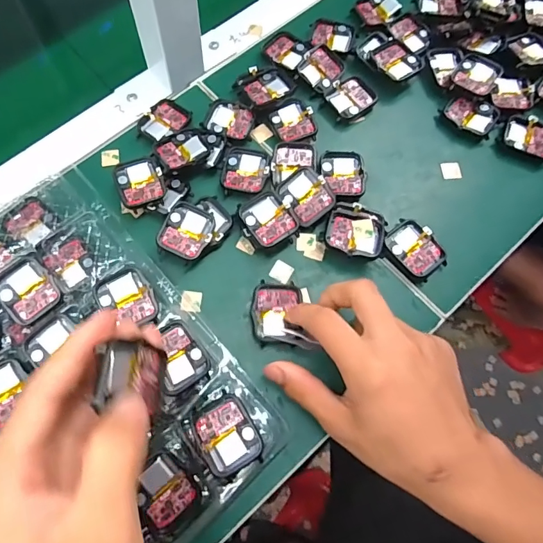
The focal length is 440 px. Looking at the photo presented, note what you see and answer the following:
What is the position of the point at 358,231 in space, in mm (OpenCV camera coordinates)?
(66, -33, 350)

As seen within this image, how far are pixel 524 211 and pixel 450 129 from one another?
0.305 ft

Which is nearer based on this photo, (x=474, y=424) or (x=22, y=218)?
(x=474, y=424)

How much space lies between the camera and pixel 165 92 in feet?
1.27

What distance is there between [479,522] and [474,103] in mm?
326

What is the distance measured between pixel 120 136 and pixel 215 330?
0.20 meters

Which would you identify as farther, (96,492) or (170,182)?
(170,182)

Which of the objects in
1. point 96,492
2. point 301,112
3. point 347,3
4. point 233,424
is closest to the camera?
point 96,492

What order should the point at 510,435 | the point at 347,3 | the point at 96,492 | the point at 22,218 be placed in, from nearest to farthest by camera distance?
the point at 96,492
the point at 22,218
the point at 347,3
the point at 510,435

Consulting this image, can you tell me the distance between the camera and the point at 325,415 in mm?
299

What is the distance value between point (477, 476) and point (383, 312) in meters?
0.11

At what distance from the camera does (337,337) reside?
11.30 inches

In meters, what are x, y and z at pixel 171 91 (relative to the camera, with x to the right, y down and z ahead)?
(-0.094, -0.168, 0.390)

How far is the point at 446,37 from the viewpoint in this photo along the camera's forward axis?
1.359ft

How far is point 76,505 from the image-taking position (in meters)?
0.17

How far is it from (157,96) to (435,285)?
11.43 inches

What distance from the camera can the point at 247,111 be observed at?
38.5 centimetres

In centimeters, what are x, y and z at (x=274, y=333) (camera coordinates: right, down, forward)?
(0.0, 4.3, 33.0)

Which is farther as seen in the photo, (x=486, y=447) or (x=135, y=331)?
(x=486, y=447)

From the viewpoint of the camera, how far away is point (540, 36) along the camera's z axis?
0.42 meters

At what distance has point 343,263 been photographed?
1.184 feet

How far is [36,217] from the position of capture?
1.108 feet

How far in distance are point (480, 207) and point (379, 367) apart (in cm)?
19.8
